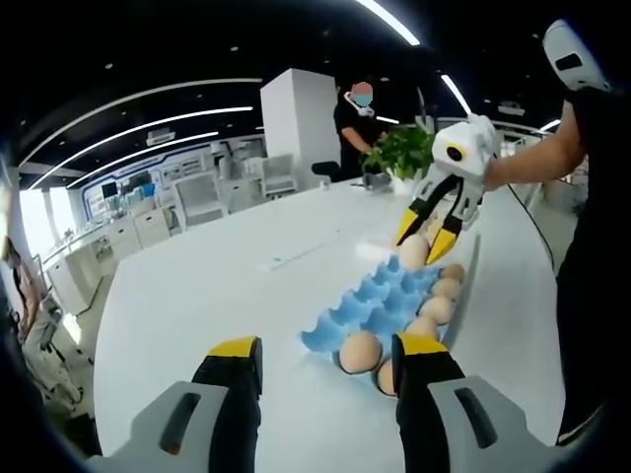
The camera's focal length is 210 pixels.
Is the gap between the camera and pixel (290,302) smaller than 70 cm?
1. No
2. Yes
2
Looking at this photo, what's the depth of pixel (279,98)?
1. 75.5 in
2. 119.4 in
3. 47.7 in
2
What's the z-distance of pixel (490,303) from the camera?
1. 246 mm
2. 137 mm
1
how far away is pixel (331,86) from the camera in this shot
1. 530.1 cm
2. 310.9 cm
2
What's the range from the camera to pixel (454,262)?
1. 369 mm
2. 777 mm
1
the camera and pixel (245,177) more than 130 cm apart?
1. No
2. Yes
2
